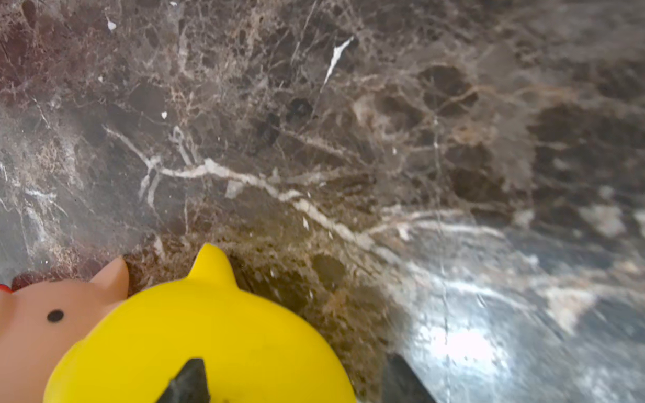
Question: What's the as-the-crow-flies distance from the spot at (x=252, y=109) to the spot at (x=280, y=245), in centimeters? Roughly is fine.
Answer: 6 cm

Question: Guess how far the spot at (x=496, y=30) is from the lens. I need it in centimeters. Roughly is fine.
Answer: 11 cm

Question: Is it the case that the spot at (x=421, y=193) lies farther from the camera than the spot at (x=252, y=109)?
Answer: No

